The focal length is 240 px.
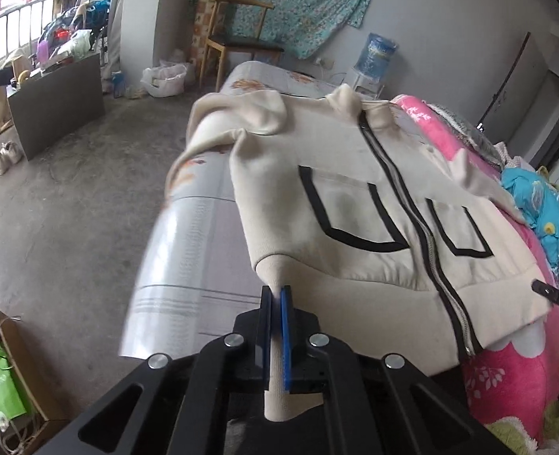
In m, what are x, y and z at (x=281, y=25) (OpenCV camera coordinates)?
(0.027, -1.649, 1.481)

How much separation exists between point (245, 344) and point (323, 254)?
0.152 metres

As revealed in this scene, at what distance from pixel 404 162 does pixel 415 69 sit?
2.156m

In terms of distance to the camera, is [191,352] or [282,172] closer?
[191,352]

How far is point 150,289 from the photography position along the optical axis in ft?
0.561

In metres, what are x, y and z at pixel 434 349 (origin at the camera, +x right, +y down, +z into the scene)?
(0.154, 0.119, 0.183)

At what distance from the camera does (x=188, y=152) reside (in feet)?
0.929

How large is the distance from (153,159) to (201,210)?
0.899 meters

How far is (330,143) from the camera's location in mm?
360

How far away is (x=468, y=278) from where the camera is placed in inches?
9.95

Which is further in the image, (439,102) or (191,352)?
(439,102)

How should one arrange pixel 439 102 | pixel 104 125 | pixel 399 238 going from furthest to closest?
pixel 439 102
pixel 104 125
pixel 399 238

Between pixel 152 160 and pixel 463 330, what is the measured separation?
1128 millimetres

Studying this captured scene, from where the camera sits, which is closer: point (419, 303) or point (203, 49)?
point (419, 303)

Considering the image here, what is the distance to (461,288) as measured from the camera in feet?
0.794

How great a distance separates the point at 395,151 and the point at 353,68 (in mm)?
1833

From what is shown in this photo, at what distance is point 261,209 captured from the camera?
229mm

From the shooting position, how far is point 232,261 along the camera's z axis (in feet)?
0.658

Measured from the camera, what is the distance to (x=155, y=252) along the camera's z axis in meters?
0.196

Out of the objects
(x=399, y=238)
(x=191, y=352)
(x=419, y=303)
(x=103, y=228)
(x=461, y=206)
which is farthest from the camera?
(x=103, y=228)

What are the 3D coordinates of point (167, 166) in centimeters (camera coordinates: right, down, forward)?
(-46.7, -25.7, 92.5)

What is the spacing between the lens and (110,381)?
0.421m

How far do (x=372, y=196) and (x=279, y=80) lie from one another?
429 millimetres
